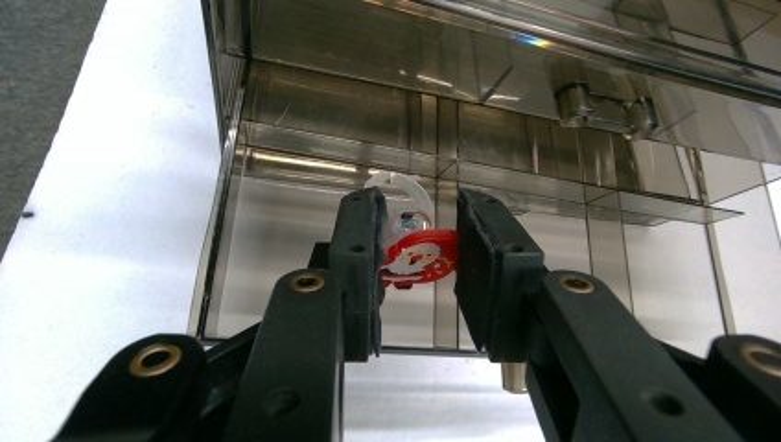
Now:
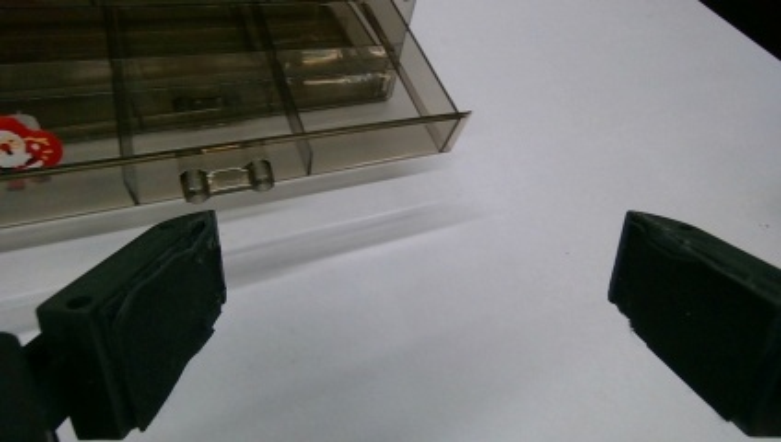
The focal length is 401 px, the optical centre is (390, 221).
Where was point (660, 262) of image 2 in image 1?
on the gripper
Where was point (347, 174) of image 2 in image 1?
hidden
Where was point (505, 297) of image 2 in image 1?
out of view
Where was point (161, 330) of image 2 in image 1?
on the gripper
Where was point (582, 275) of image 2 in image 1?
out of view
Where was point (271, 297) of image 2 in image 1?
out of view
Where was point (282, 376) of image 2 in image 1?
out of view
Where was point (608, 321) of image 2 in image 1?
out of view
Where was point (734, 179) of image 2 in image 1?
out of view
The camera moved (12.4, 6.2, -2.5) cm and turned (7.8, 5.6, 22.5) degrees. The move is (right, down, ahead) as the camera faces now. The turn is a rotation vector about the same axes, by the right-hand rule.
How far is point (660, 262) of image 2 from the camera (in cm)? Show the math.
In image 1: it moves with the camera, so can't triangulate
Depth by eye ≈ 7.8 cm
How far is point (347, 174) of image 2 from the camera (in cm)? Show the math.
In image 1: hidden, so can't triangulate
Depth by eye ≈ 22.9 cm
